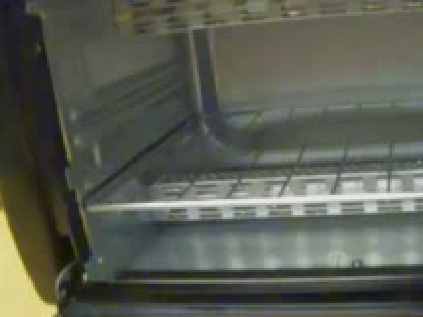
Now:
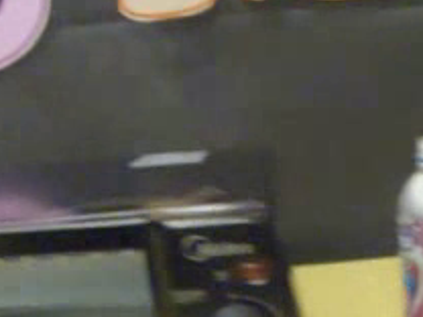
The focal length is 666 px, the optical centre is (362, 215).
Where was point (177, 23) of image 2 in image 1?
out of view
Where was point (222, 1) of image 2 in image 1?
out of view
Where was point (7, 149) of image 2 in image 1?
out of view
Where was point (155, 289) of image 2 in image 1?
out of view
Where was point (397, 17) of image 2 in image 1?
out of view
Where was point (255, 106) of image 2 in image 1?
out of view
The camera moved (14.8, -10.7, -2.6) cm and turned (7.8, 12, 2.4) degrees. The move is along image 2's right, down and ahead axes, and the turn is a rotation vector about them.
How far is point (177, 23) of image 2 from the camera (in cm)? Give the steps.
Match in image 1: out of view, so can't triangulate
Estimated depth ≈ 74.1 cm
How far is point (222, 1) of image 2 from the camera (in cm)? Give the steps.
Match in image 1: out of view, so can't triangulate
Estimated depth ≈ 73.6 cm
